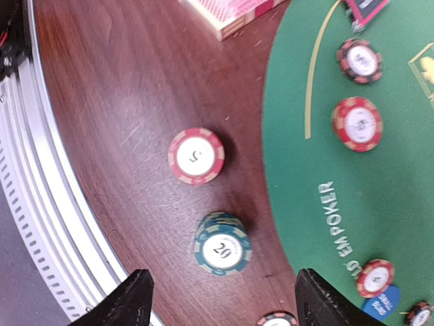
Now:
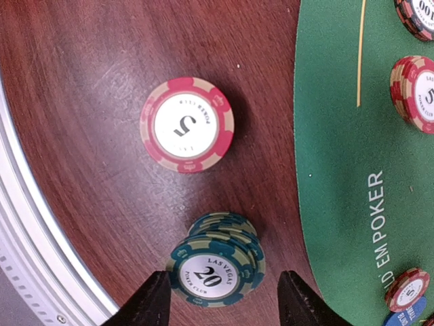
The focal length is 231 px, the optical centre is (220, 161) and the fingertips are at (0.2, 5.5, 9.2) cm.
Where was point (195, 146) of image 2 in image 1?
[201, 168]
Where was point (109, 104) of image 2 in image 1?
[145, 143]
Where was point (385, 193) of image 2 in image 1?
[337, 197]
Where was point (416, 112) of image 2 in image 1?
[347, 138]
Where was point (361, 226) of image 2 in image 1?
[319, 222]
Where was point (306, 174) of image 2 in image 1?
[274, 185]
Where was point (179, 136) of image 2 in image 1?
[192, 162]
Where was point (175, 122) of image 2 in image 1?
[190, 154]
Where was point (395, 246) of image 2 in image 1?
[355, 239]
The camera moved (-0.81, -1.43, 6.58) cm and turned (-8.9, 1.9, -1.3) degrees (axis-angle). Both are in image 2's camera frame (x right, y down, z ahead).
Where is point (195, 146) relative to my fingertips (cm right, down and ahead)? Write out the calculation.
In image 1: (201, 168)
Lens distortion: small
Without the rotation = (201, 168) rotated by (8.9, -1.9, 1.3) degrees = (193, 131)
Shift in y = 131 - 146 = -15 px
Pixels from centre = 131 - 161 = -30 px
Depth = (focal length * move down - pixels from centre * move ahead) / shift = (231 * (-1.43) - (-30) * 6.58) / (-15) = (-330.33 - (-197.4)) / (-15) = -132.93 / (-15) = 8.9 cm
Right of the camera = (x - centre x) * depth / focal length = (195 - 220) * 8.9 / 231 = -1.0 cm
Down from the camera = (y - centre y) * depth / focal length = (146 - 161) * 8.9 / 231 = -0.6 cm
Offset = (right, down, depth) - fingertips = (-1.0, -0.6, 8.9) - (0.2, 5.5, 9.2) = (-1.2, -6.1, -0.3) cm
Between the fingers? no
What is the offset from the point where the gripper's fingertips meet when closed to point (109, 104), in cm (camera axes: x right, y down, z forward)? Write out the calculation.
In image 1: (145, 143)
Lens distortion: too large to triangulate
Depth: about 11.1 cm
Right of the camera: about -5.9 cm
Down from the camera: about -3.1 cm
Offset = (right, down, depth) - fingertips = (-5.9, -3.1, 11.1) - (0.2, 5.5, 9.2) = (-6.1, -8.6, 1.9) cm
Between the fingers? no
